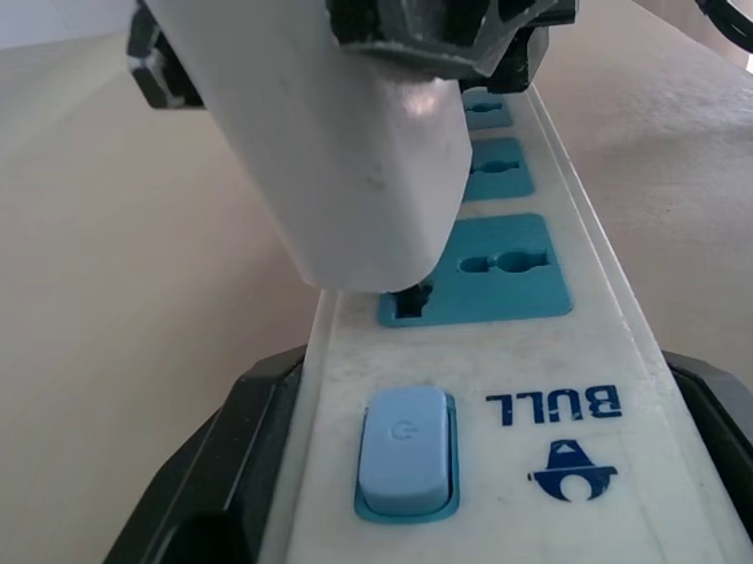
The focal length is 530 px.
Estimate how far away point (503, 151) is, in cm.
12.6
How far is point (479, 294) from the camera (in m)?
0.089
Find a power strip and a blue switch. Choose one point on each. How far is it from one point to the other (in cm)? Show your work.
Power strip: pixel (543, 555), depth ~ 5.8 cm
Blue switch: pixel (409, 460), depth ~ 6.3 cm
Gap in the image plane ~ 1.8 cm
Depth gap = 6.3 - 5.8 = 0.5 cm
Total distance = sqrt(gap in the image plane**2 + depth gap**2) = sqrt(1.8**2 + 0.5**2) = 1.9 cm
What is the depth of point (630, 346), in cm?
7.7
